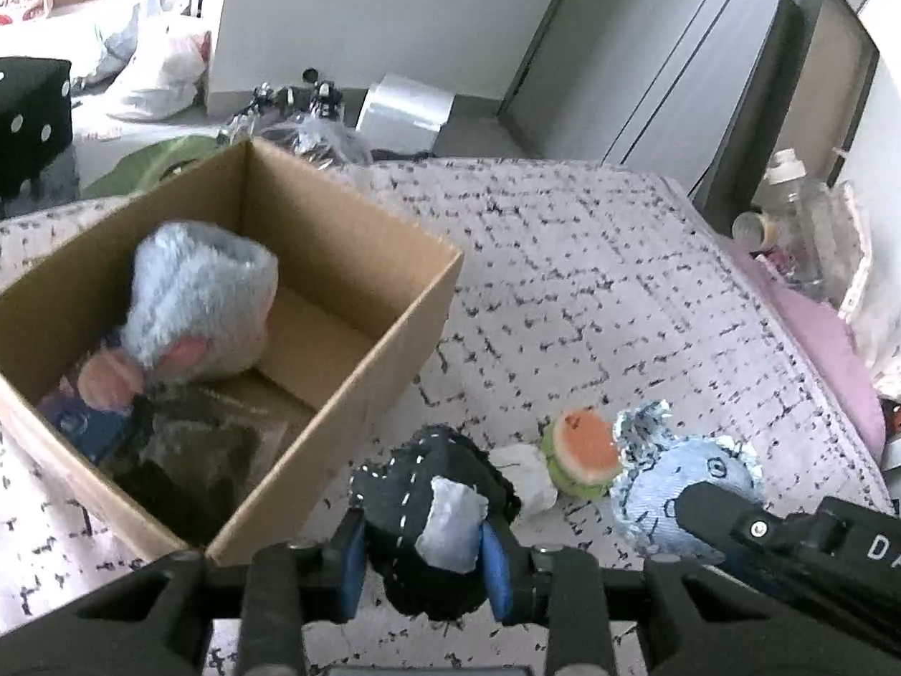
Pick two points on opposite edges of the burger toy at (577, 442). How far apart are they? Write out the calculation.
True span ≈ 5.6 cm
Edges: (564, 410), (600, 497)
Span in pixels = √((600 - 564)² + (497 - 410)²) = 94 px
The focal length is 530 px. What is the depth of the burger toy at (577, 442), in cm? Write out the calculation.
Depth = focal length × true span / span in pixels = 530 × 5.6 / 94 = 31.6 cm
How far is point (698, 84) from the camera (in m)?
0.945
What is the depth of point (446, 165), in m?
0.457
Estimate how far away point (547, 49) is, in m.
1.289
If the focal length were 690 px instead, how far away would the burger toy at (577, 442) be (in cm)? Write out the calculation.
Depth = focal length × true span / span in pixels = 690 × 5.6 / 94 = 41.1 cm
